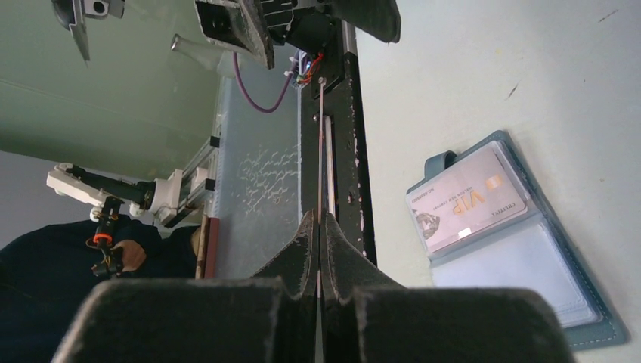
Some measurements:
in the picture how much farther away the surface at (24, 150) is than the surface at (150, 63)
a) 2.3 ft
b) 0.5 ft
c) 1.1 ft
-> c
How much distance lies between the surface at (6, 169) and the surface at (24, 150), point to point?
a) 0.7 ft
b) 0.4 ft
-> b
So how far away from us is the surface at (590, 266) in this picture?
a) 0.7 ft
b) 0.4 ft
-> a
